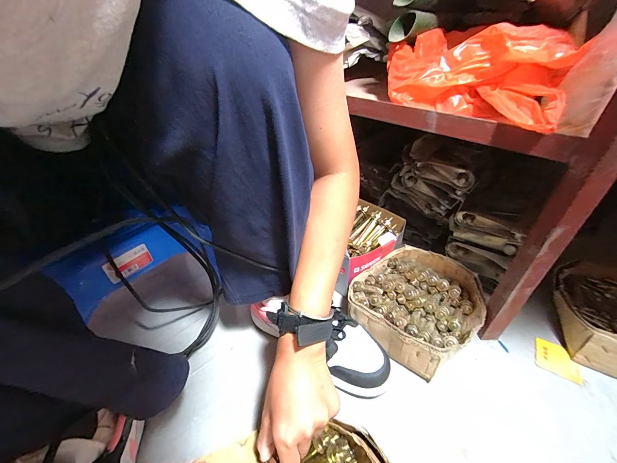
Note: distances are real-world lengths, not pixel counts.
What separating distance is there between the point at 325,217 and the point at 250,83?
16.8 centimetres

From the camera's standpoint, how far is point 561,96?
0.294 m

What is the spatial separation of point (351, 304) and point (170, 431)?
30.5 cm

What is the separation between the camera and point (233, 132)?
0.627 ft

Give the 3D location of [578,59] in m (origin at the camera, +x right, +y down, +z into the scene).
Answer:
(0.311, -0.198, 0.315)

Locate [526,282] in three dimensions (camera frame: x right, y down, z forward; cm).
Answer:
(29.4, 6.8, 37.0)

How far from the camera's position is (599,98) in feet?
0.931

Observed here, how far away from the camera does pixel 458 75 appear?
15.03 inches

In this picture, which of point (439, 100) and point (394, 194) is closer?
point (439, 100)

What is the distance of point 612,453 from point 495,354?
0.147m

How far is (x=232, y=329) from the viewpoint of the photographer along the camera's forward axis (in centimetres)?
48.4

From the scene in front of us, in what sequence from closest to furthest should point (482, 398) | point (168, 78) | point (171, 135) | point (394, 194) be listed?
1. point (168, 78)
2. point (171, 135)
3. point (482, 398)
4. point (394, 194)

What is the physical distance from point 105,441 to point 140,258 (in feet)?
0.730

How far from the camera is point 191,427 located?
36.3 cm

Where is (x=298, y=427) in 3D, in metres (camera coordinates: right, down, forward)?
(-0.009, 0.183, 0.256)

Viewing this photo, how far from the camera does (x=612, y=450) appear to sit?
334 millimetres

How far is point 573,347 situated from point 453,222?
0.851 feet

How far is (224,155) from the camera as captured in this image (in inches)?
7.82

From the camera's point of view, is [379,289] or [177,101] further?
[379,289]

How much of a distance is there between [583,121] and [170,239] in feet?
1.780

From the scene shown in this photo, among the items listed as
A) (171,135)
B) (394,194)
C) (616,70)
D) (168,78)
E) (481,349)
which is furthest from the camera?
(394,194)

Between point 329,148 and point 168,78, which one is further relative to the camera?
point 329,148

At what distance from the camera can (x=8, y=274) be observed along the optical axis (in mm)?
169
